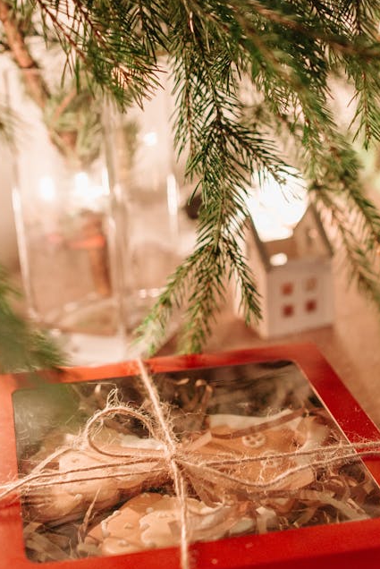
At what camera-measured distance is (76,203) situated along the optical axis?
32.9 inches

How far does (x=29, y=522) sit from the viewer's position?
0.46 meters

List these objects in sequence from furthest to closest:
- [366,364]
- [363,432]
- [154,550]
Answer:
1. [366,364]
2. [363,432]
3. [154,550]

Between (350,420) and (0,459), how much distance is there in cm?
22

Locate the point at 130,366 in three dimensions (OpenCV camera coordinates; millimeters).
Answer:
(-43, 58, 607)

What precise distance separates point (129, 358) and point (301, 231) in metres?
0.22

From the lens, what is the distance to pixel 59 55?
2.67ft

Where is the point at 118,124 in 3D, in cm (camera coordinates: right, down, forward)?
(-7, -17, 86)

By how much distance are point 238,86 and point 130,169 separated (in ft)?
1.26

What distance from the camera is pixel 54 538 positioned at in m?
0.45

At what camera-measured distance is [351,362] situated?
78cm

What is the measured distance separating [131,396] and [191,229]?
1.91ft

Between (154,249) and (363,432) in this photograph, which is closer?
(363,432)

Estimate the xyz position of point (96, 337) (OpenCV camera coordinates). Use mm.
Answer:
(-96, 54, 862)

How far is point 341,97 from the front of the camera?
1353 millimetres

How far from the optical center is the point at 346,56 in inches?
17.8

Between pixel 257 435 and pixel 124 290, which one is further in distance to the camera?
pixel 124 290

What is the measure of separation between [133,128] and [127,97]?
1.06ft

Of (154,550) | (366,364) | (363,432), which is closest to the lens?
(154,550)

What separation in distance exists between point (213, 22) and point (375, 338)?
47cm

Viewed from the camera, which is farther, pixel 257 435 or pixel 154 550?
pixel 257 435

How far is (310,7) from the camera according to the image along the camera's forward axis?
1.66ft

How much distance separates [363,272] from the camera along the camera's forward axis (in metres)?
0.80
